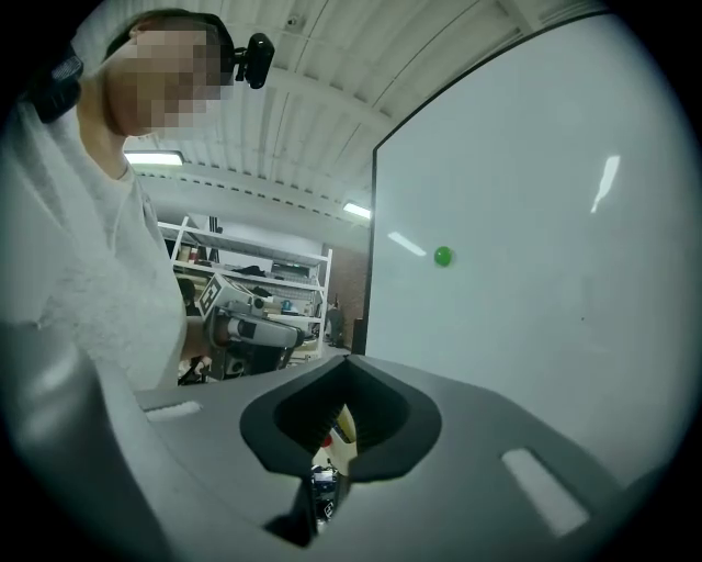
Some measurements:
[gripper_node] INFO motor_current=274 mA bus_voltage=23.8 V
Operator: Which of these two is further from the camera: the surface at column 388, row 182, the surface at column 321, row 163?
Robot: the surface at column 321, row 163
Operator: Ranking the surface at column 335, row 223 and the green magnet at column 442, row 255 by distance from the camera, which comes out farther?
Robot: the surface at column 335, row 223
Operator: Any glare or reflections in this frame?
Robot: Yes, the ceiling lights reflect as bright streaks on the whiteboard.
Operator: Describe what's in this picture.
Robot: A fisheye view over a grey gripper with black fingers shows a person in a light T-shirt with a head-mounted camera on the left, a whiteboard with a green round magnet on the right, and metal shelves in the background.
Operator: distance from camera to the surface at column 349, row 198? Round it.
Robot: 2.7 m
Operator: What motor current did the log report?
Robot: The log reported a motor current of 274 mA.
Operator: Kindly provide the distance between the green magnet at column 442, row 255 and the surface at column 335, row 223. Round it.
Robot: 2.9 m
